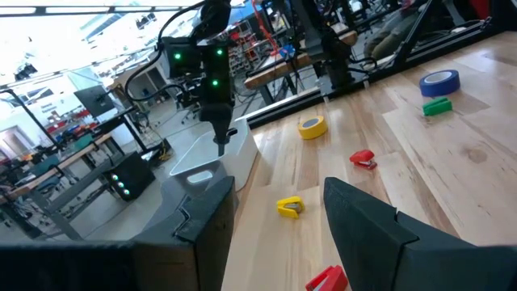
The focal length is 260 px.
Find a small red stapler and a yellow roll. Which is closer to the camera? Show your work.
Small red stapler: at (361, 158), depth ≈ 40.2 cm
Yellow roll: at (311, 128), depth ≈ 56.3 cm
Comparison: 40.2 < 56.3
Closer: small red stapler
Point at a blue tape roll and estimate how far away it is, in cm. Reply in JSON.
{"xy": [440, 82], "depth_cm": 46.7}
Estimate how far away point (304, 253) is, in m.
0.31
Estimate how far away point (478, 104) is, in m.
0.40
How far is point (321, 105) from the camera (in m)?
0.72
